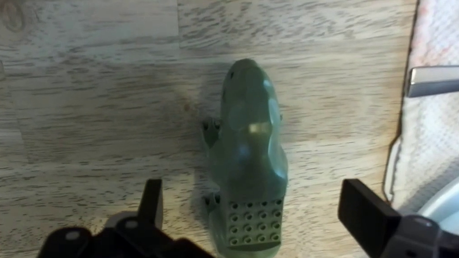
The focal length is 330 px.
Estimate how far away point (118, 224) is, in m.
0.114
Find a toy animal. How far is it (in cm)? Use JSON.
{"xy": [251, 156], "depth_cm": 15.6}
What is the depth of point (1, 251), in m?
0.236
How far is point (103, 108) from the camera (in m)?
0.197
